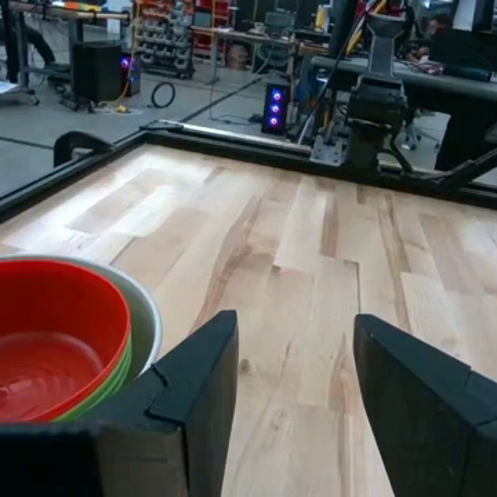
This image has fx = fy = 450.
**Question:** Which way is the white bowl seen at <147, 326> from the gripper, left or right?
[A] left [B] right
**Answer:** A

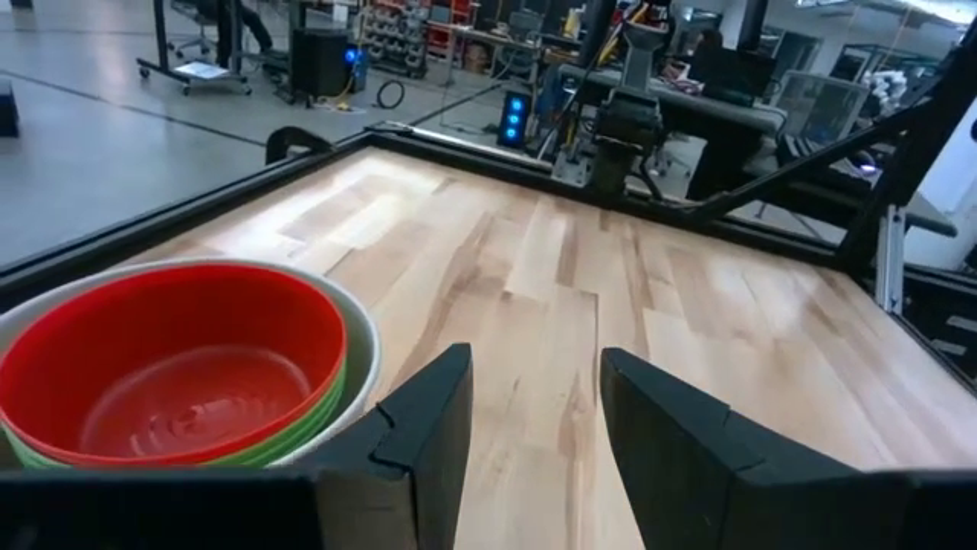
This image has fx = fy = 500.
**Question:** Which way is the white bowl seen at <22, 315> from the gripper, left or right?
[A] left [B] right
**Answer:** A

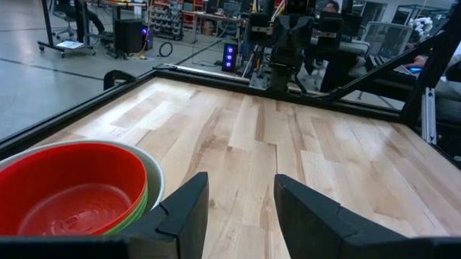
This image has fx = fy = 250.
**Question:** Which way is the white bowl seen at <156, 183> from the gripper, left or right?
[A] left [B] right
**Answer:** A

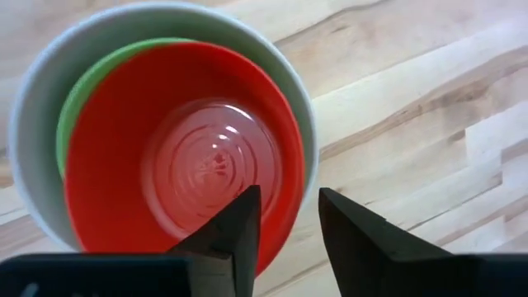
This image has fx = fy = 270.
**Question:** Which way is the green bowl seen at <101, 68> from the gripper, left or right?
[A] right [B] left
**Answer:** B

